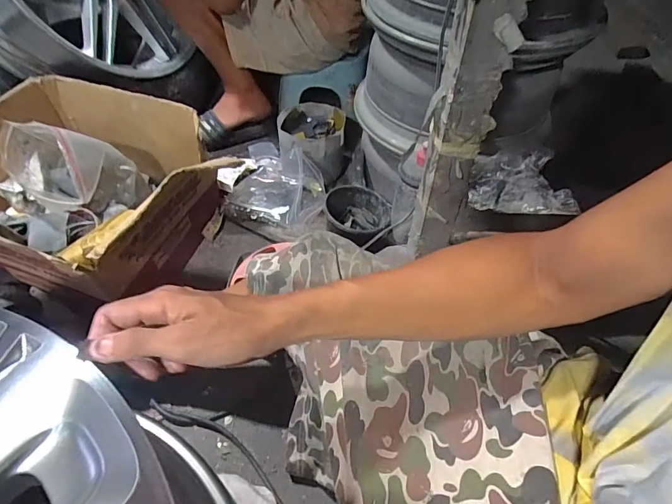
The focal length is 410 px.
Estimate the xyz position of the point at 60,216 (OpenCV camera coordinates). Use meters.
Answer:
(-0.458, -0.059, 0.685)

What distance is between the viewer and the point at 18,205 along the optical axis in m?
0.752

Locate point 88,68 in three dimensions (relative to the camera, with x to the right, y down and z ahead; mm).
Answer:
(-529, -393, 882)

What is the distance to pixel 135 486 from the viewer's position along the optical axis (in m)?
0.242

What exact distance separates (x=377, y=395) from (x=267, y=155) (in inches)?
30.05

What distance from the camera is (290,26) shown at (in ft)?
2.890

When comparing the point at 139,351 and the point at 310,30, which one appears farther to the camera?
the point at 310,30

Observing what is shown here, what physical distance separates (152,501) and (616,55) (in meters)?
1.519

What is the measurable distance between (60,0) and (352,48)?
0.975 meters

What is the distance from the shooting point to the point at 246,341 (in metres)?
0.302

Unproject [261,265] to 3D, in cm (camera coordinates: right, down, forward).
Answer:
(-9.8, 1.8, 54.5)

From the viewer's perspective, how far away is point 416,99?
717 mm

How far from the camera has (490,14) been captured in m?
0.408

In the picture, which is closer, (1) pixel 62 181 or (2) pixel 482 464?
(2) pixel 482 464

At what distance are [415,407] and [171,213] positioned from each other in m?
0.515

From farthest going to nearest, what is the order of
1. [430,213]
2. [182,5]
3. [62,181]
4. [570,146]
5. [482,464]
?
1. [570,146]
2. [182,5]
3. [62,181]
4. [430,213]
5. [482,464]

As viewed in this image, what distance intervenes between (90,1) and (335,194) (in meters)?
0.678

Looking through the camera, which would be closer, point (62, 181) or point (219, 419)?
point (219, 419)

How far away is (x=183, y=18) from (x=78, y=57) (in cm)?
28.4

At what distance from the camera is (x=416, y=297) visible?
1.095 feet

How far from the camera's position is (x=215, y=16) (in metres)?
0.919

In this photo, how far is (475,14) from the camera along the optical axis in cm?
40.5

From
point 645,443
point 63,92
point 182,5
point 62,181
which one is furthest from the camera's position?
point 182,5
